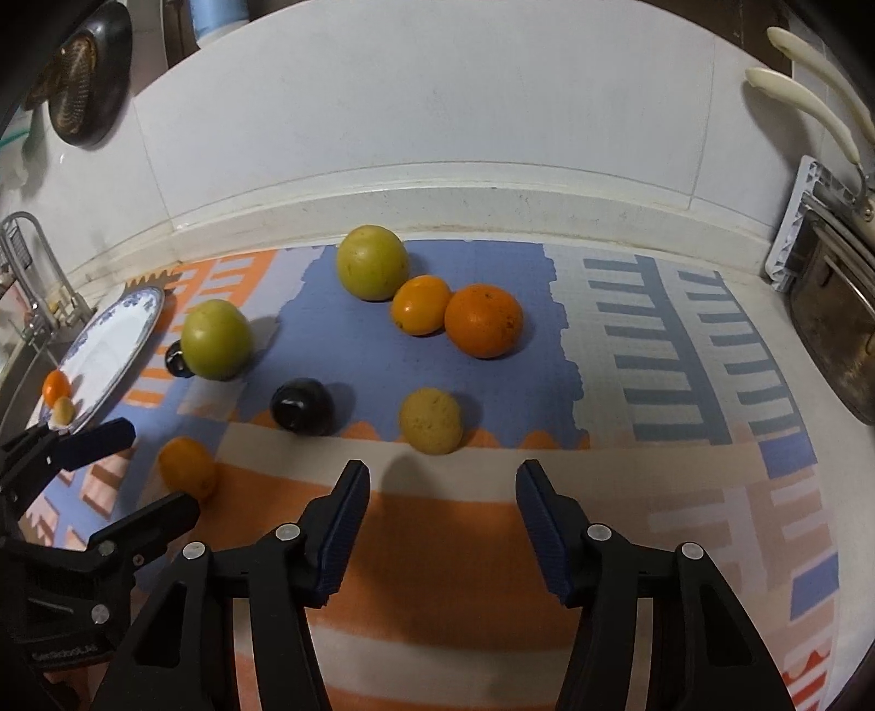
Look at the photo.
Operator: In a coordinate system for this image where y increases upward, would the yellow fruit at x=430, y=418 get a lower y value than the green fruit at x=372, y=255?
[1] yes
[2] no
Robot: 1
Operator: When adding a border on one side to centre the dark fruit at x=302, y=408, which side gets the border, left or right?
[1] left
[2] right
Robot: 1
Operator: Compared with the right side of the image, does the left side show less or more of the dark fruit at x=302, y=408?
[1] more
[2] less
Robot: 1
